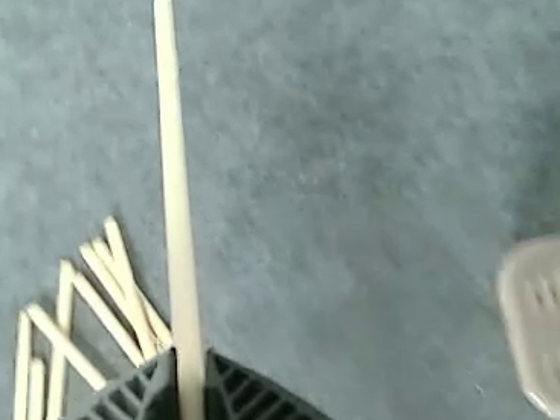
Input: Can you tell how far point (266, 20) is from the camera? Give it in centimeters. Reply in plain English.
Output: Approximately 30.1 centimetres.
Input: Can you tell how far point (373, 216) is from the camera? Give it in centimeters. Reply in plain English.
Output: Approximately 28.4 centimetres.
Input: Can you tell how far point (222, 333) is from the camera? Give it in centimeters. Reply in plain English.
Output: Approximately 27.5 centimetres.
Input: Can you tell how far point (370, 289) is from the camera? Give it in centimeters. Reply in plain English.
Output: Approximately 27.7 centimetres.
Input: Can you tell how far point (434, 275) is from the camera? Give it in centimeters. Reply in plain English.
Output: Approximately 27.8 centimetres.
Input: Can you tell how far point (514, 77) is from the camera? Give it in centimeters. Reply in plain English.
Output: Approximately 29.2 centimetres.
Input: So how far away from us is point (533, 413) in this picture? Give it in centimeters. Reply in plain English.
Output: Approximately 26.5 centimetres.
